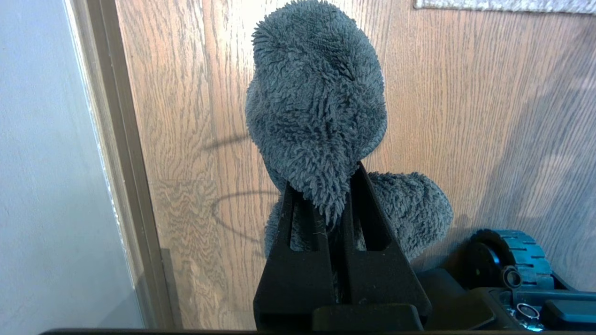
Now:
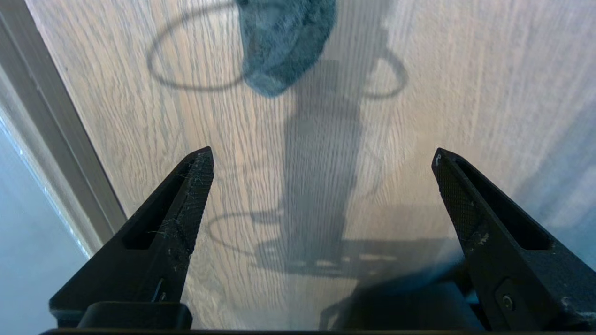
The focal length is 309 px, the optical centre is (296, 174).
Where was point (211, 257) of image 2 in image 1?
[219, 243]
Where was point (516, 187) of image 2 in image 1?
[488, 174]
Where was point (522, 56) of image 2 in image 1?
[472, 56]
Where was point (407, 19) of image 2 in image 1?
[384, 26]
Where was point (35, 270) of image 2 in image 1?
[80, 207]
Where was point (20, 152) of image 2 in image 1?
[91, 107]
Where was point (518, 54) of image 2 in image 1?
[469, 54]
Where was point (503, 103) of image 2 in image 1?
[464, 94]
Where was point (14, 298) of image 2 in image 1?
[63, 222]
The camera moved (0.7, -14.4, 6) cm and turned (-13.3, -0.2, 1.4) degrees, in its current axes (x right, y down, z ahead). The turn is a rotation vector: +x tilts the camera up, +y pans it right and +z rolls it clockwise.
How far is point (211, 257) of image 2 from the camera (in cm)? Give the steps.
Match in image 1: (219, 243)
Lens distortion: small
Corrected for the turn = (219, 243) rotated by (13.3, 0.2, -1.4) degrees = (223, 172)
Parallax in y = 172 - 257 = -85 px
Pixels from centre = 172 - 174 = -2 px
Depth = (focal length × move down - pixels from centre × move ahead) / parallax = (309 × (-14.4) - (-2) × 6) / (-85) = (-4449.6 - (-12)) / (-85) = -4437.6 / (-85) = 52.2 cm
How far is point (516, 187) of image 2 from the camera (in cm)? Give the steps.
Match in image 1: (488, 174)
Lens distortion: small
Corrected for the turn = (488, 174) rotated by (13.3, 0.2, -1.4) degrees = (494, 96)
Parallax in y = 96 - 187 = -91 px
Pixels from centre = 96 - 174 = -78 px
Depth = (focal length × move down - pixels from centre × move ahead) / parallax = (309 × (-14.4) - (-78) × 6) / (-91) = (-4449.6 - (-468)) / (-91) = -3981.6 / (-91) = 43.8 cm
